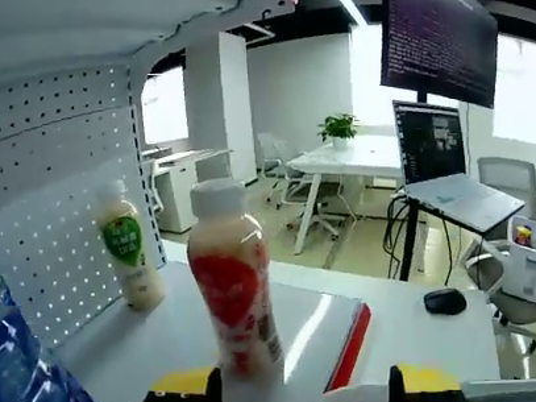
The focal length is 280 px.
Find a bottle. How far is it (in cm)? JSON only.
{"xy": [225, 244], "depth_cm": 17.9}
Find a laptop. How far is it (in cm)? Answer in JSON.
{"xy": [433, 165], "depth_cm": 71.6}
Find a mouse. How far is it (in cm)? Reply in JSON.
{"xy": [445, 301], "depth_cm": 53.0}
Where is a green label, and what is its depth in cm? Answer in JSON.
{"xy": [124, 237], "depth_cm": 29.0}
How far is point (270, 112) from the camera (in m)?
4.511
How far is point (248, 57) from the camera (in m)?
4.239
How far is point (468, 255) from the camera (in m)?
1.128
